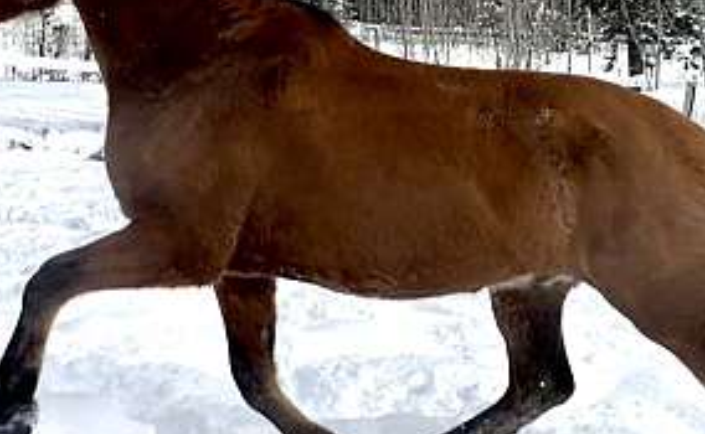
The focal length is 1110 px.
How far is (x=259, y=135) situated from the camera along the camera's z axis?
3.33 metres

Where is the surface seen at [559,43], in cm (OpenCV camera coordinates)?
(642, -540, 3449)

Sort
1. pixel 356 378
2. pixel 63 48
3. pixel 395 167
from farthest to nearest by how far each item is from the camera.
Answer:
pixel 63 48 → pixel 356 378 → pixel 395 167

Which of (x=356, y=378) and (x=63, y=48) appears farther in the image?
(x=63, y=48)

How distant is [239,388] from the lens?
12.7ft

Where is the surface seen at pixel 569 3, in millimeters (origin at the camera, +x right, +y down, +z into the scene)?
(6278, -6185, 32134)

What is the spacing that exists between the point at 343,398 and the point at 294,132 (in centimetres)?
141

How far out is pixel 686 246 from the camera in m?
3.26

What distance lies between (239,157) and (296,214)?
0.24 meters

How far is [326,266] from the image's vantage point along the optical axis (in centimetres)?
334

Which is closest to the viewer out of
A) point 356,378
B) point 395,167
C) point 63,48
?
point 395,167

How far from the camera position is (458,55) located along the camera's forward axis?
121 ft

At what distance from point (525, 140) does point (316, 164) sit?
62cm

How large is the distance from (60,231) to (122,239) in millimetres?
4582

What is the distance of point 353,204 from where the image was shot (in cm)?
328

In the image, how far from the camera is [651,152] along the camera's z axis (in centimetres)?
331

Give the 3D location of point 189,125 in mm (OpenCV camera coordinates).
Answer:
(-499, -282, 3374)

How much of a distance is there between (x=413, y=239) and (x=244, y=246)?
51cm

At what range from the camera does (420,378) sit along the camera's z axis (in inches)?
179

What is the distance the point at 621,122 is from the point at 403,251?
29.9 inches

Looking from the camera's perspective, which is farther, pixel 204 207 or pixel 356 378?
pixel 356 378

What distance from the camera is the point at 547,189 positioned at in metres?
3.27
